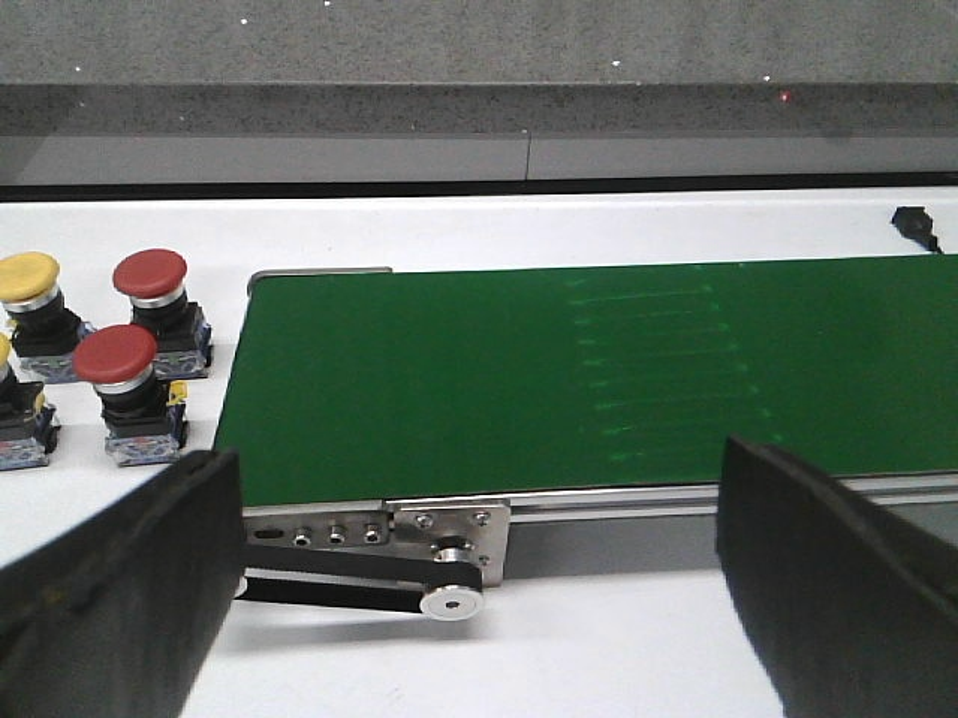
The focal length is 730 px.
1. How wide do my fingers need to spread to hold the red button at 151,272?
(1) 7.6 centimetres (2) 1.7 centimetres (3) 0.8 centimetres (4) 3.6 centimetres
(4)
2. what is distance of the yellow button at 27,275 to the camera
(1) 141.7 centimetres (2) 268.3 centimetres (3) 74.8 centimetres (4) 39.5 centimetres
(4)
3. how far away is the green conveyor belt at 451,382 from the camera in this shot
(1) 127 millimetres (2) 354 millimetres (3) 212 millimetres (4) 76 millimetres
(2)
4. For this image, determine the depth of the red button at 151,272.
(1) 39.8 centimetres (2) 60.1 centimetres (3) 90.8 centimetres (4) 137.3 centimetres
(1)
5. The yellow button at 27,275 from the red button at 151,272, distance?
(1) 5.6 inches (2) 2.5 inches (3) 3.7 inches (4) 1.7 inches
(2)
